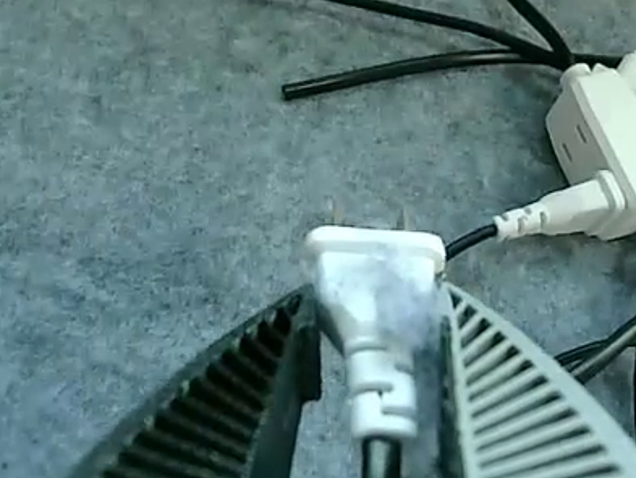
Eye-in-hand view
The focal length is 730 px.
From the camera's viewpoint, the closer of the two-prong plug at [373, 268] and the spot at [284, 120] is the two-prong plug at [373, 268].
Ranking the spot at [601, 328] and the spot at [296, 13] by depth, the farther comes out as the spot at [296, 13].
Between the spot at [497, 42] and the spot at [81, 352], the greater distance from the camera belongs to the spot at [497, 42].
The camera sees the spot at [292, 345] at a depth of 12 cm.
The spot at [271, 64] has a depth from the camera of 25 cm.
Measured in 3D, the distance from the spot at [296, 13] to the two-prong plug at [373, 268] is 17 cm.
